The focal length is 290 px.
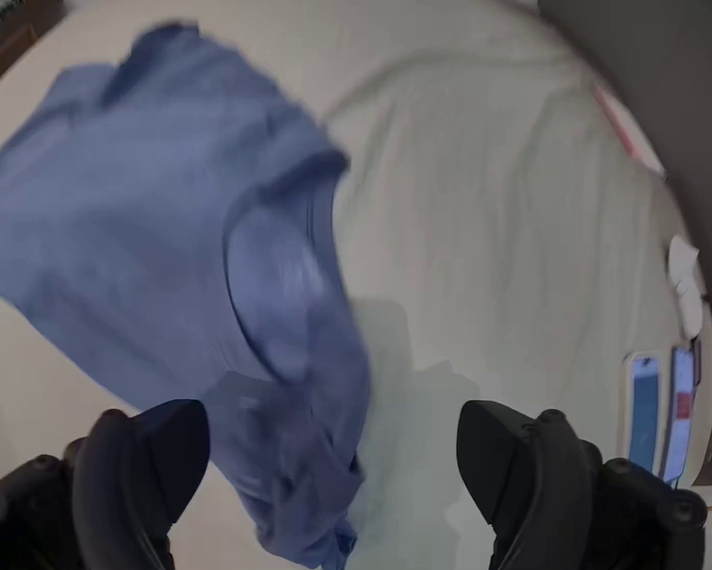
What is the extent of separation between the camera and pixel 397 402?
157 millimetres

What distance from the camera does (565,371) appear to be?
0.572ft

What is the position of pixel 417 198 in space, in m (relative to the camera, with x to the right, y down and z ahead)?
(0.045, -0.062, 0.199)

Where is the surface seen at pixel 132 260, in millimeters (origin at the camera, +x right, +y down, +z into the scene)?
(-157, -16, 161)

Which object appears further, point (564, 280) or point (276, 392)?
point (564, 280)

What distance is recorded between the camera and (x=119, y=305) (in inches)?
6.02

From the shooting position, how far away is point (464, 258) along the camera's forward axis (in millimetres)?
190

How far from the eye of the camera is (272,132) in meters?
0.200

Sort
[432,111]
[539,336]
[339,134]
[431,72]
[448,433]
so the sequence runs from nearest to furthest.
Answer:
[448,433] < [539,336] < [339,134] < [432,111] < [431,72]

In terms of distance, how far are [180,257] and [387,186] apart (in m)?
0.152

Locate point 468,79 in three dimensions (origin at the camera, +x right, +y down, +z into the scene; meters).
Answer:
(0.137, -0.239, 0.266)

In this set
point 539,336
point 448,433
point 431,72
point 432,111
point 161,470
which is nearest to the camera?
point 161,470

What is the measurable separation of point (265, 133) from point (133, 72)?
0.816 ft

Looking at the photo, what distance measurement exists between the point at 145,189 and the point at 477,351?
267mm

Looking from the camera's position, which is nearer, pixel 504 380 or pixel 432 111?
pixel 504 380

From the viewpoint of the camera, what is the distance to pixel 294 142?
198 millimetres

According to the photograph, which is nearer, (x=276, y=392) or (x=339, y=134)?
(x=276, y=392)

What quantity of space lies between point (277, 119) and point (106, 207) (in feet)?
0.524

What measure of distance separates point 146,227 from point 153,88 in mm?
192

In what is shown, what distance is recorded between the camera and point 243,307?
16.3 cm

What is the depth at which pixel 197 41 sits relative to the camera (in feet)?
0.790

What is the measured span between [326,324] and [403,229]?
0.267ft

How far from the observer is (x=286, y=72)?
0.745ft
